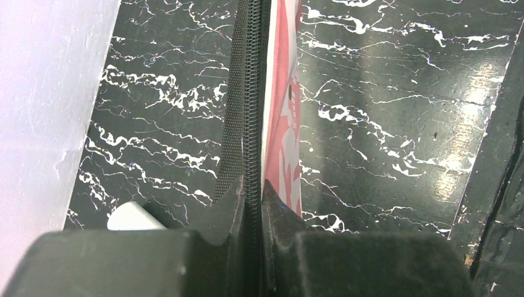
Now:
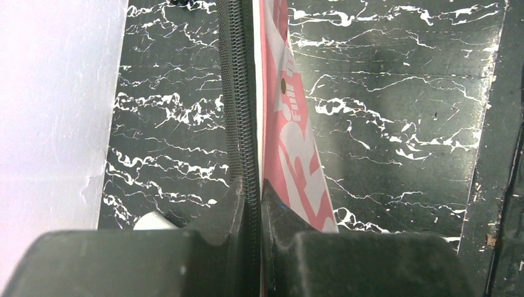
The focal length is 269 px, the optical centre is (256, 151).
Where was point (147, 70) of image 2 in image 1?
[143, 46]
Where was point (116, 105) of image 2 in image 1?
[104, 78]
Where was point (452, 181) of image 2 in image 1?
[441, 201]
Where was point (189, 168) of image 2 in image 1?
[178, 155]
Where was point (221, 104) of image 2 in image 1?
[220, 93]
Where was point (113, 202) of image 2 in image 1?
[90, 179]
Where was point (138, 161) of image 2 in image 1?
[123, 140]
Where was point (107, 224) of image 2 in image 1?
[81, 203]
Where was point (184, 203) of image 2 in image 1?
[168, 190]
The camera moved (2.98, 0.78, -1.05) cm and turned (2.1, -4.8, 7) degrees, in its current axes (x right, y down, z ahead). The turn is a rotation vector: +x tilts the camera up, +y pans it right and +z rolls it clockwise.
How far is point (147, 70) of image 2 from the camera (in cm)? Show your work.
In image 1: (143, 46)
Lens distortion: small
Corrected for the turn = (143, 46) rotated by (-2.1, 4.8, -7) degrees = (159, 73)
Shift in x = 159 - 147 = 12 px
Pixels from centre = 159 - 256 = -97 px
Depth = (focal length × move right - pixels from centre × move ahead) / shift = (269 × 2.98 - (-97) × (-1.05)) / 12 = (801.62 - 101.85) / 12 = 699.77 / 12 = 58.3 cm
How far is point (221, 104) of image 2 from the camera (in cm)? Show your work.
In image 1: (220, 93)
Lens distortion: small
Corrected for the turn = (220, 93) rotated by (-2.1, 4.8, -7) degrees = (237, 107)
Shift in x = 237 - 221 = 16 px
Pixels from centre = 237 - 256 = -19 px
Depth = (focal length × move right - pixels from centre × move ahead) / shift = (269 × 2.98 - (-19) × (-1.05)) / 16 = (801.62 - 19.95) / 16 = 781.67 / 16 = 48.9 cm
